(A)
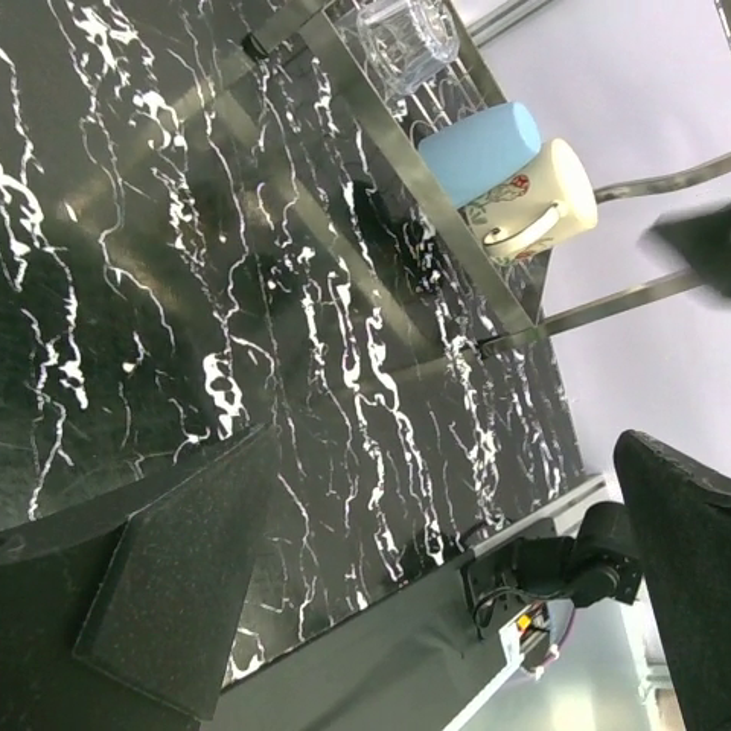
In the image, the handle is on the right.
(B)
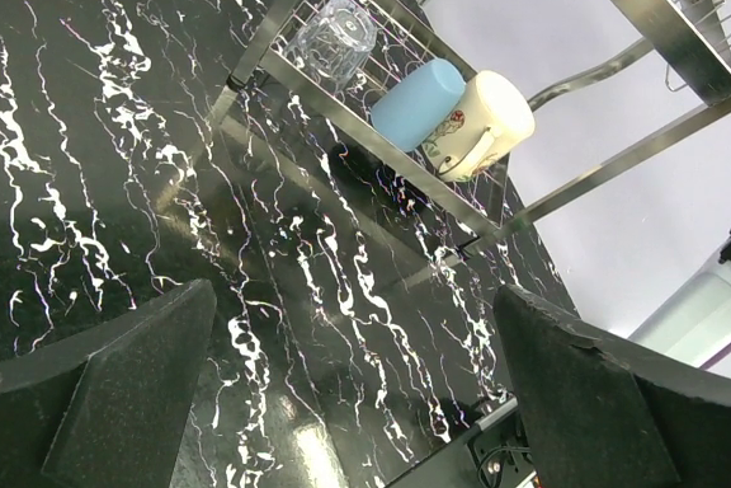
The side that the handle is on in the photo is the right.
